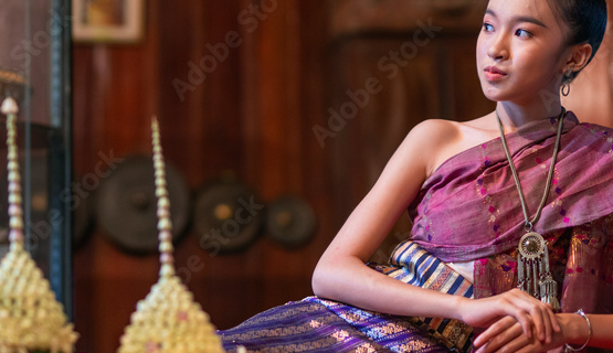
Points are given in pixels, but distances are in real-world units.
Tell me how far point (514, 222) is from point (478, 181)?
4.3 inches

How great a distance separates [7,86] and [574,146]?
191cm

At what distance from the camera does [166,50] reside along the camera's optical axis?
19.1 ft

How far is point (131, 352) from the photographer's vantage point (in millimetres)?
1275

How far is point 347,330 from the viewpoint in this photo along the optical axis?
2130 mm

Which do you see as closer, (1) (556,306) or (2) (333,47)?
(1) (556,306)

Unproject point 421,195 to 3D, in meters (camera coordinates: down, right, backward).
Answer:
(0.04, 0.23, -2.31)

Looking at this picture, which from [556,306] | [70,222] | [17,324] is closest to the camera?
[17,324]

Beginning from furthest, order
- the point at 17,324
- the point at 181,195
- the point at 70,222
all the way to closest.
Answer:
the point at 181,195
the point at 70,222
the point at 17,324

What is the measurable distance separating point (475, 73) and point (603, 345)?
3.93 m

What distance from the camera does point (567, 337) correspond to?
192cm

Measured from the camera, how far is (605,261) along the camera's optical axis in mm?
2156

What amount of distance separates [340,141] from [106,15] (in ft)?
4.42

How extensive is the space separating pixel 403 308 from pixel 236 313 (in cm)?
367

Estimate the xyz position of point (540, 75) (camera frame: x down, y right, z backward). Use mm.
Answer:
(-192, 446, -2186)

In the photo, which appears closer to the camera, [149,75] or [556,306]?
[556,306]

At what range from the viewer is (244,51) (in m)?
5.92

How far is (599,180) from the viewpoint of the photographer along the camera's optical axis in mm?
2154

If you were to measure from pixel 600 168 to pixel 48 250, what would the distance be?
1.91 metres

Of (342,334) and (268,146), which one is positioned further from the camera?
(268,146)

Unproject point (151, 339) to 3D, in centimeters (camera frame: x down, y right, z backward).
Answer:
(18, -17, -127)

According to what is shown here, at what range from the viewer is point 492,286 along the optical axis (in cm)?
210

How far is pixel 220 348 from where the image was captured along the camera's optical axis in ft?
4.23
